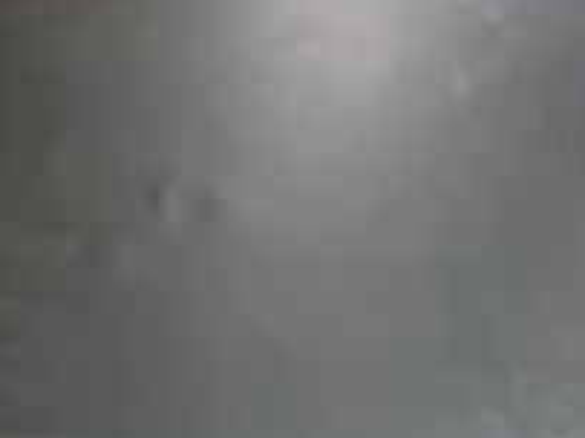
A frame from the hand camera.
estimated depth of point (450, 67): 17.8 inches
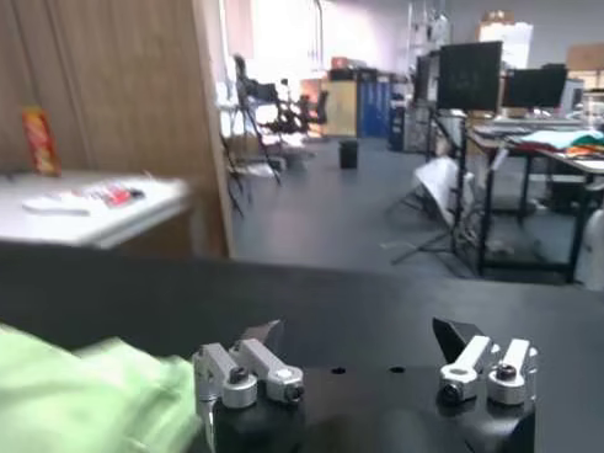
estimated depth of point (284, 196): 159.1 inches
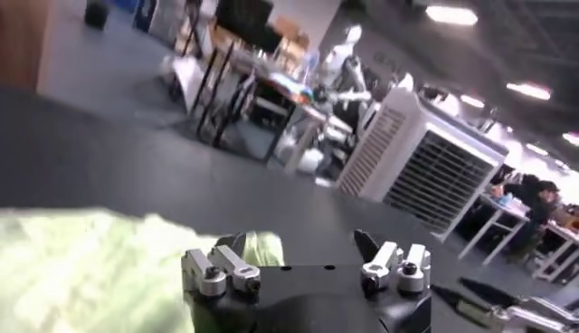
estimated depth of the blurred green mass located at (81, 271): 9.8 inches
